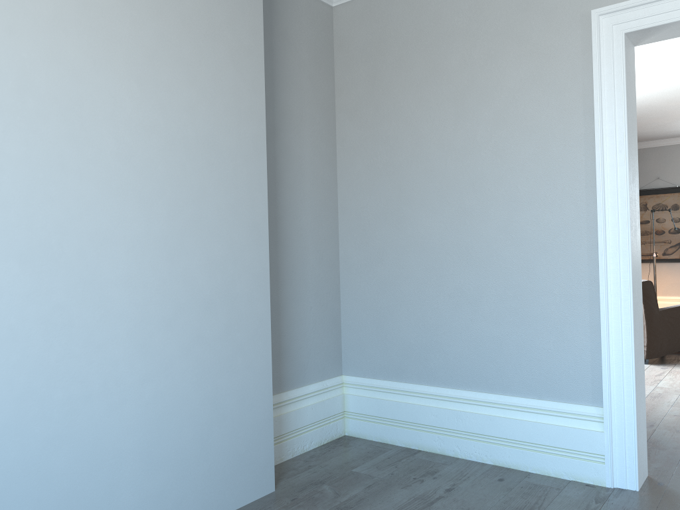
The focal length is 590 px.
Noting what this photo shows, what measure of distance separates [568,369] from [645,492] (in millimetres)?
607

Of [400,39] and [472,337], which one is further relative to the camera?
[400,39]

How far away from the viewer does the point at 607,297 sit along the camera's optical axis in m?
2.70

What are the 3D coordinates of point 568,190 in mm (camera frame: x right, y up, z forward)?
(1101, 290, 2833)

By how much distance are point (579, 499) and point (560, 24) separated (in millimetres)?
2201

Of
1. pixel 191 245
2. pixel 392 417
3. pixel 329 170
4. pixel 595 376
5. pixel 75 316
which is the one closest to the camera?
pixel 75 316

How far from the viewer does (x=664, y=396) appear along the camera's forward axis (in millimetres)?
4320

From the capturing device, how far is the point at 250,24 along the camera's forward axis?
2714 mm

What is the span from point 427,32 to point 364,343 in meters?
1.83

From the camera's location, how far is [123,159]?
7.12ft

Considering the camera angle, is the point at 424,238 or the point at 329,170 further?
the point at 329,170

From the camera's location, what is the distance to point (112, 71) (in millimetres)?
2145

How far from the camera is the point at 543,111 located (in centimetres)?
290

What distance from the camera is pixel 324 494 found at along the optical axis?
8.87ft

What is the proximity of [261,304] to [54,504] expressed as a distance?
1136mm

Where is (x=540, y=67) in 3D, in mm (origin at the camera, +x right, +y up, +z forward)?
(992, 907, 2907)

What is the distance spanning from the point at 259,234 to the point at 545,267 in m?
1.41

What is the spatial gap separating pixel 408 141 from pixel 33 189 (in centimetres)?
205

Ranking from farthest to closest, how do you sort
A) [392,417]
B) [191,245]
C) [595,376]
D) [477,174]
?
[392,417] > [477,174] > [595,376] > [191,245]

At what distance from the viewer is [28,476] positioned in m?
1.87

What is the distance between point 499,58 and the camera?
9.97 ft

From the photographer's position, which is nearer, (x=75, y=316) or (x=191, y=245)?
(x=75, y=316)

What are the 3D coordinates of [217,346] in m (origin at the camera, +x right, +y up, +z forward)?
(-0.52, -0.41, 2.50)
